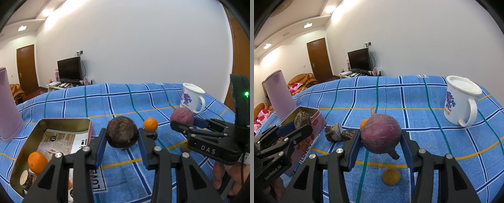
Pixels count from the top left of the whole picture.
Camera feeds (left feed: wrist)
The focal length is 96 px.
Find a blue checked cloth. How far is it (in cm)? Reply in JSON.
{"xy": [125, 100], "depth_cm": 32.7}
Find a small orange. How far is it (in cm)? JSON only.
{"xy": [151, 124], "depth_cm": 21.2}
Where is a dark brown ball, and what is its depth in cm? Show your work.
Pixel: (122, 132)
Edge pixels: (106, 132), (138, 132)
Size in the image = 138 - 106 = 32 px
Physical size ≈ 3.8 cm
Distance from the camera = focal length * physical size / size in the image = 96 * 3.8 / 32 = 11.4 cm
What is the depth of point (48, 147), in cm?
15.9
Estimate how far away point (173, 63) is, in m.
0.987
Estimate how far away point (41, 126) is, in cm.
17.8
